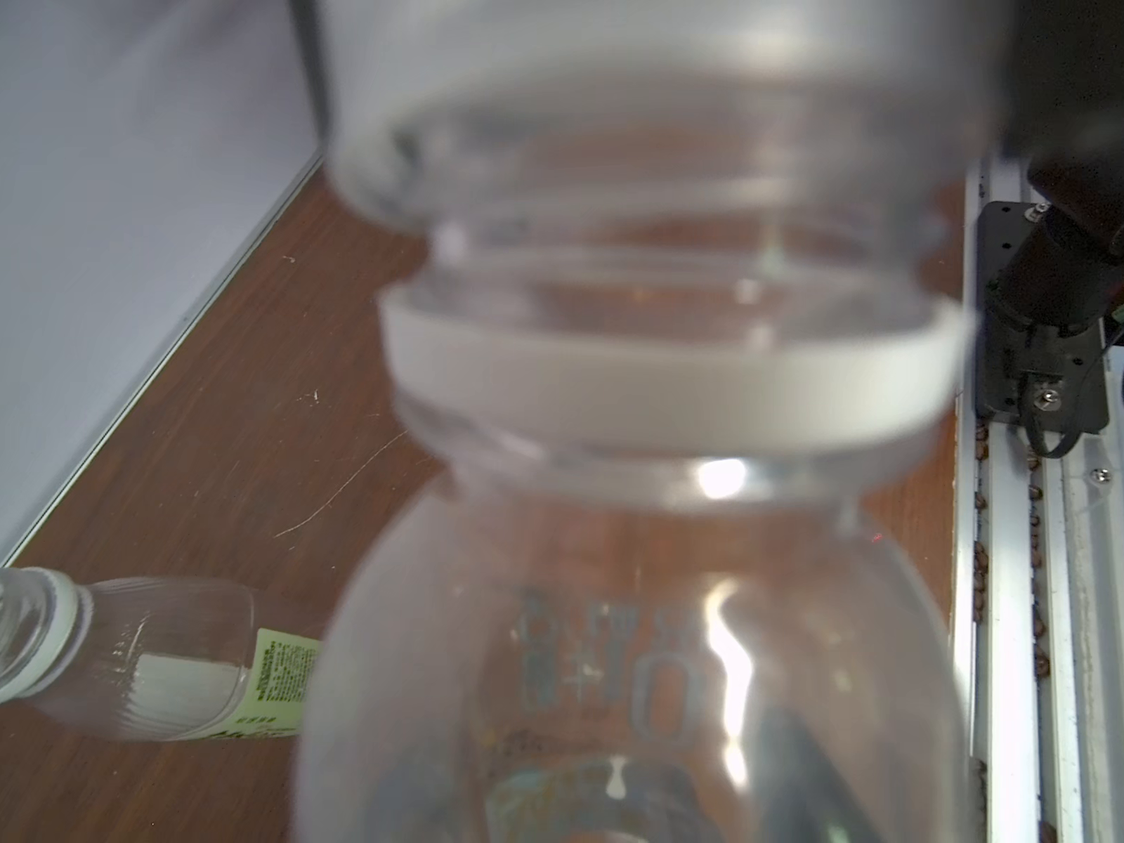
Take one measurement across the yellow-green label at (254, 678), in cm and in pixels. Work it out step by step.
Physical span ≈ 5.3 cm
Edge pixels: (240, 738), (267, 629)
Span in pixels = √((267 − 240)² + (738 − 629)²) = 112 px
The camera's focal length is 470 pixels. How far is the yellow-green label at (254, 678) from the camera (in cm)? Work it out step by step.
Distance = focal length × physical span ÷ span in pixels = 470 × 5.3 ÷ 112 = 22.2 cm
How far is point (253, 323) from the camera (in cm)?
48.0
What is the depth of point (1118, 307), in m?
0.32
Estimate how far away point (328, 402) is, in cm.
42.0
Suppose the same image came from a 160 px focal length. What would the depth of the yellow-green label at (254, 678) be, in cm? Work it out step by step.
Distance = focal length × physical span ÷ span in pixels = 160 × 5.3 ÷ 112 = 7.6 cm
